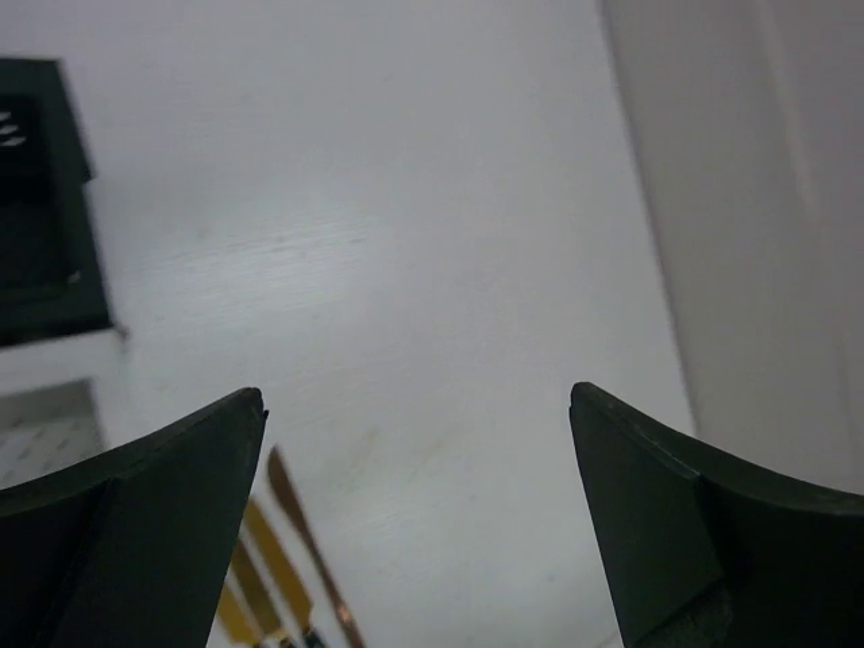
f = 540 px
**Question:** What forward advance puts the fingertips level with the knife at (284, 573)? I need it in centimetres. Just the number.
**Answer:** 2.3

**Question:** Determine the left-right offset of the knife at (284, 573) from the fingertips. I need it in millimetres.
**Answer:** left by 97

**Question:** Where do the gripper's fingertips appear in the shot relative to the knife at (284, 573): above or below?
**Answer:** above

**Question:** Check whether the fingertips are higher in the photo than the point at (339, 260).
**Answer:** no

